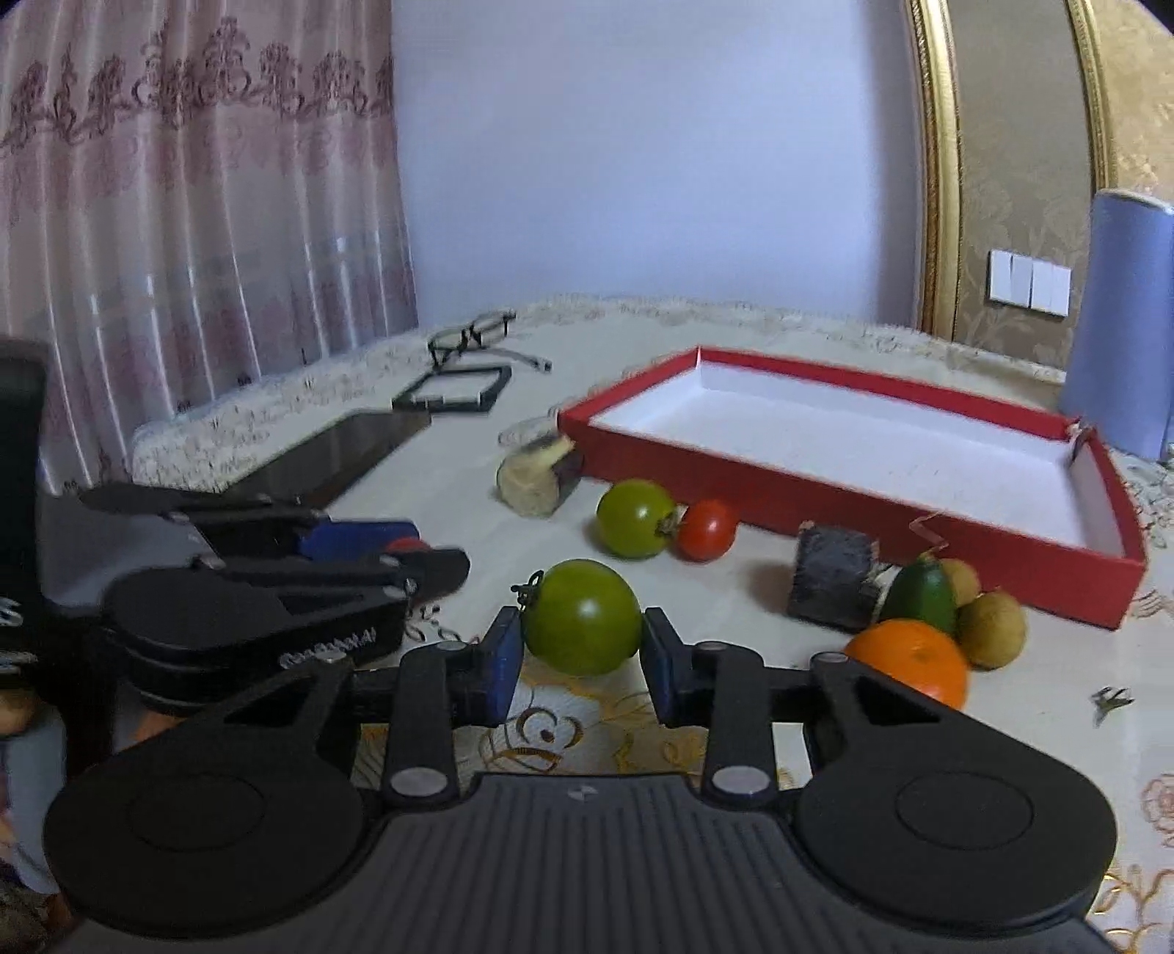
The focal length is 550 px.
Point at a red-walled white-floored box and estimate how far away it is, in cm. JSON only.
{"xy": [792, 442], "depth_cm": 33.1}
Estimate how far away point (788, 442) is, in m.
0.33
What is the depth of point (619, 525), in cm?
22.9
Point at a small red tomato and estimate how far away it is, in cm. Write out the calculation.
Location: (706, 531)
Edge pixels: (694, 560), (720, 502)
Span in the image = sqrt((720 - 694)**2 + (560 - 502)**2) = 64 px
Actual span ~ 2.7 cm
Distance from the camera = focal length * actual span / span in the image = 550 * 2.7 / 64 = 23.2 cm
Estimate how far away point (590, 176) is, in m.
1.05
